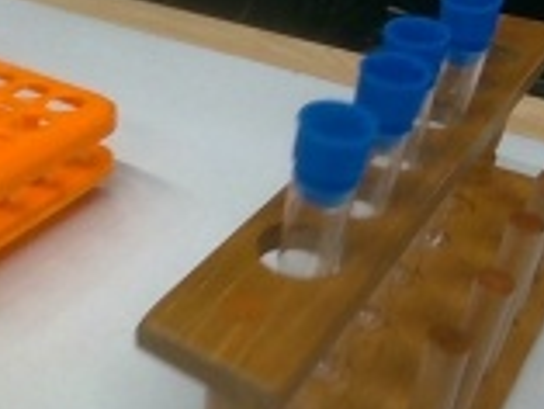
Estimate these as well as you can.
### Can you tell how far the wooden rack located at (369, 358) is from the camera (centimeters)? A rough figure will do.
26 cm

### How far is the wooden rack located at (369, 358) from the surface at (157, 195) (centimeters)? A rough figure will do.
14 cm

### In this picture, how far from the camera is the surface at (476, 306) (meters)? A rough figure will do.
0.20 m

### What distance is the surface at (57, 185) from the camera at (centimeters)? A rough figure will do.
32 cm

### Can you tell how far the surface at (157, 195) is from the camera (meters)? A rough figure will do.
0.36 m

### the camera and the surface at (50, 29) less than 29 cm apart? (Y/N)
N

